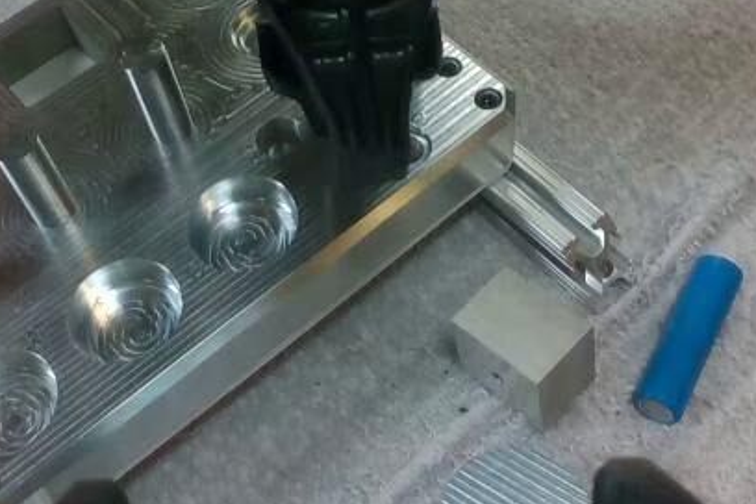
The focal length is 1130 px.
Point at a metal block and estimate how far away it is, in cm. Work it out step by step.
Location: (523, 343)
Edge pixels: (471, 302), (583, 390)
Size in pixels = √((583 - 471)² + (390 - 302)²) = 142 px
Actual size ≈ 5.3 cm
Depth = focal length × actual size / size in pixels = 1130 × 5.3 / 142 = 42.2 cm
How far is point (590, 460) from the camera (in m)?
0.40
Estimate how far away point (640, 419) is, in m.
0.41
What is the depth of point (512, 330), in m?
0.39
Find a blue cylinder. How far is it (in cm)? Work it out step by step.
Location: (712, 286)
Edge pixels: (652, 419), (724, 258)
Size in pixels = √((724 - 652)² + (419 - 258)²) = 176 px
Actual size ≈ 6.8 cm
Depth = focal length × actual size / size in pixels = 1130 × 6.8 / 176 = 43.7 cm
